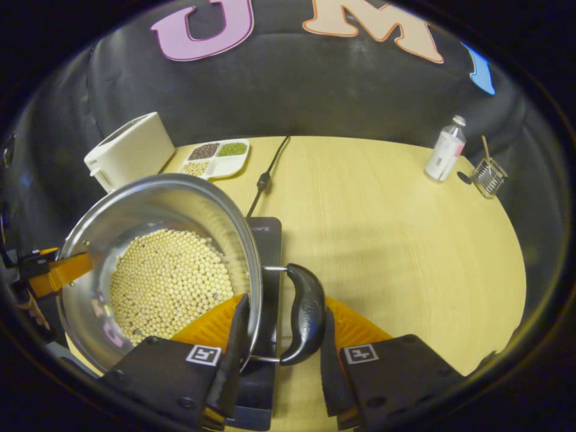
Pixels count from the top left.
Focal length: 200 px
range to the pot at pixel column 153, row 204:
192 mm
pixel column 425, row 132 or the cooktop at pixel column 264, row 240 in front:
the cooktop at pixel column 264, row 240
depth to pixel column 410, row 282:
227 mm
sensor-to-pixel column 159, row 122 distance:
334 mm
